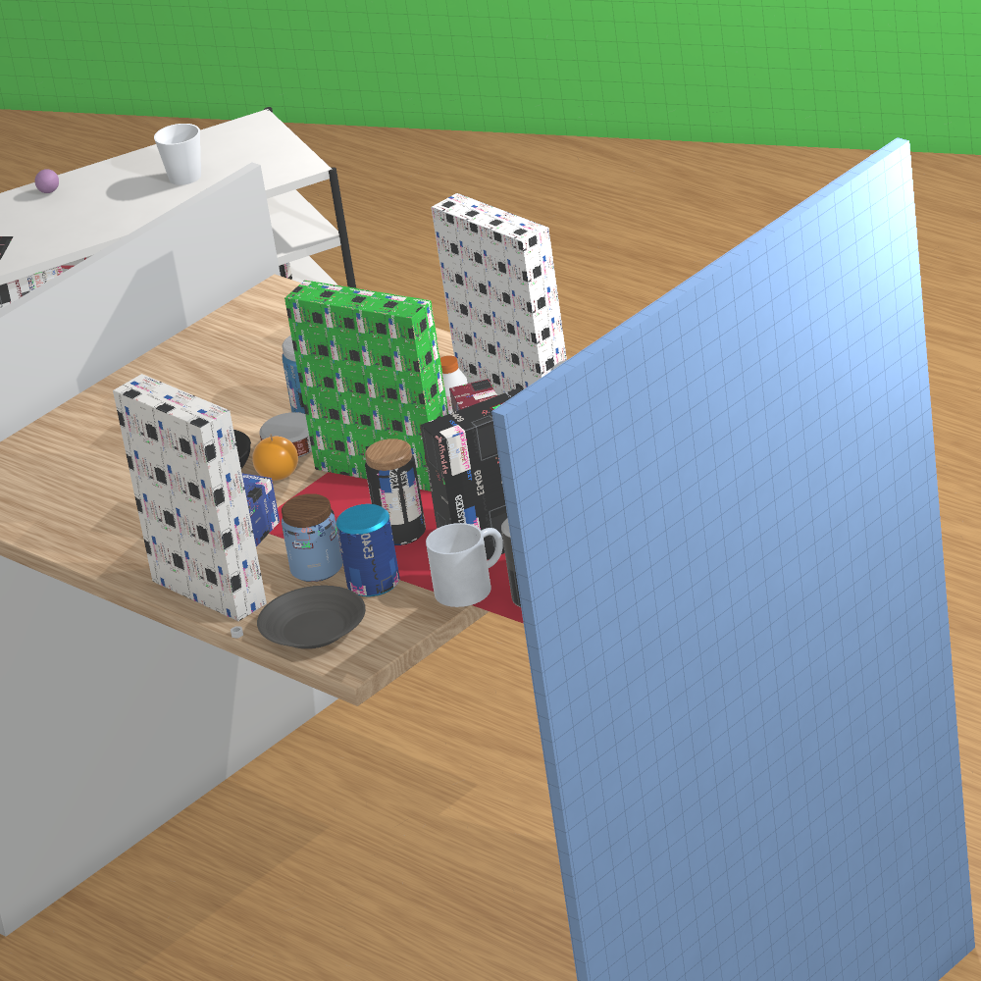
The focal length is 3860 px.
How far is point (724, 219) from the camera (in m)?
7.90
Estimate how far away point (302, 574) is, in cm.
537.6
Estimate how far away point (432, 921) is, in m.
6.03
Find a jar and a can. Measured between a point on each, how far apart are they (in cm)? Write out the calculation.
Jar: pixel (396, 488), depth: about 538.2 cm
Can: pixel (368, 549), depth: about 528.8 cm
Difference in the image plane: about 9.2 cm
Depth difference = 538.2 - 528.8 = 9.4 cm
Total distance = sqrt(difference in the image plane^2 + depth difference^2) = sqrt(9.2^2 + 9.4^2) = 13.2 cm
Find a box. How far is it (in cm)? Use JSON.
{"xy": [498, 293], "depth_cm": 564.0}
